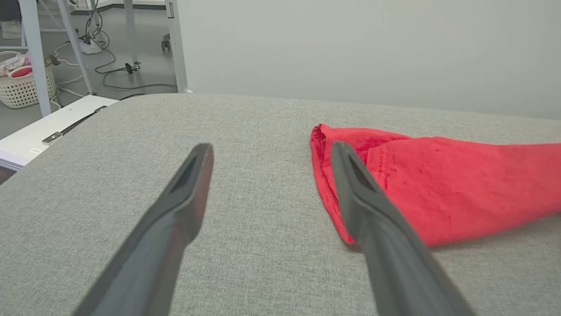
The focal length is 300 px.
### Let me know the depth of pixel (544,150). (in inches) Answer in JSON.
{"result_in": 10.9}

### For this photo, is pixel (399,168) or pixel (61,261) closer to the camera? Answer in JSON.
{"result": "pixel (61,261)"}

### How far does the camera sit from pixel (534,47)? (in inches) Answer in JSON.
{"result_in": 22.8}

### What's the camera-distance offset of pixel (13,101) beyond pixel (469,149)? (in inches) Answer in JSON.
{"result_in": 31.5}

### Can you estimate how far pixel (488,244) is from pixel (534,47)? (in inches) Answer in JSON.
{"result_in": 21.4}

